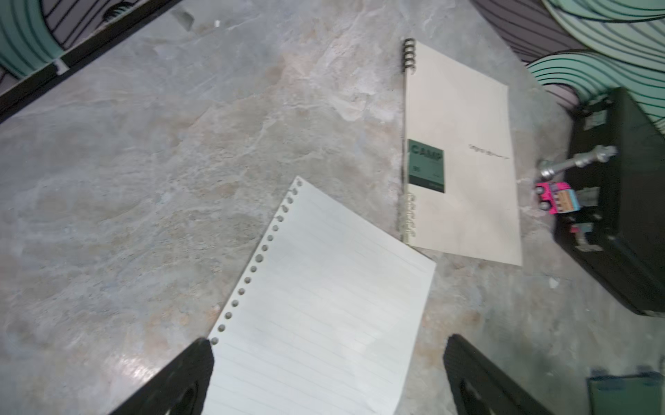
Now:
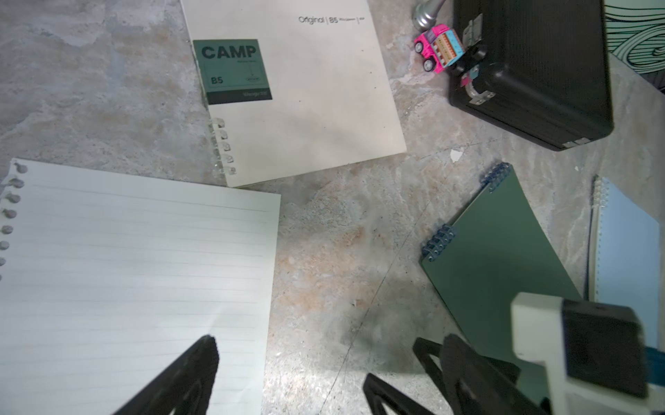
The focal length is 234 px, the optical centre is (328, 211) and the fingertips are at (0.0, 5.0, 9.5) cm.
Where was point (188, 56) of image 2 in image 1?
[399, 146]
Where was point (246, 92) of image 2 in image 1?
[431, 183]
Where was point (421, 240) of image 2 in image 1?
[518, 344]
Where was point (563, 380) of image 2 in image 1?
out of view
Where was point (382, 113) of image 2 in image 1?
[509, 229]
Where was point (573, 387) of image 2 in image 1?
out of view
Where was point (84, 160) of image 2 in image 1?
[329, 190]
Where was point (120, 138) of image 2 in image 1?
[351, 184]
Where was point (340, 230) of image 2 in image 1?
[464, 308]
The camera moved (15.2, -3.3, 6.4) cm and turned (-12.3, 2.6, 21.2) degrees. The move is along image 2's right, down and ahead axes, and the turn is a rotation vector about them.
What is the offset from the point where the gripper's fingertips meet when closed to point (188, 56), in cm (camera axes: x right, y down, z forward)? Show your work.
Match in image 1: (399, 146)
Lens distortion: small
Corrected for the turn = (399, 146) rotated by (12.3, -2.6, -21.2) degrees = (354, 67)
Parallax in x = 354 - 188 = 166 px
Pixels from centre = 354 - 328 = 26 px
Depth = (focal length * move right - pixels from centre * move ahead) / parallax = (234 * 15.2 - 26 * 6.4) / 166 = (3556.8 - 166.4) / 166 = 3390.4 / 166 = 20.4 cm
Right of the camera: about -12.2 cm
Down from the camera: about -12.8 cm
Offset = (right, down, depth) - fingertips = (-12.2, -12.8, 20.4) - (0.0, 5.0, 9.5) = (-12.2, -17.8, 10.9) cm
Would the fingertips close on that exact spot? no
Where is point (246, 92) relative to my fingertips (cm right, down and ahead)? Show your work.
Match in image 1: (431, 183)
Lens distortion: small
Corrected for the turn = (431, 183) rotated by (12.3, -2.6, -21.2) degrees = (398, 96)
Parallax in x = 398 - 246 = 152 px
Pixels from centre = 398 - 328 = 70 px
Depth = (focal length * move right - pixels from centre * move ahead) / parallax = (234 * 15.2 - 70 * 6.4) / 152 = (3556.8 - 448) / 152 = 3108.8 / 152 = 20.5 cm
Right of the camera: about -7.2 cm
Down from the camera: about -9.8 cm
Offset = (right, down, depth) - fingertips = (-7.2, -9.8, 20.5) - (0.0, 5.0, 9.5) = (-7.2, -14.8, 11.0) cm
Would the fingertips close on that exact spot? no
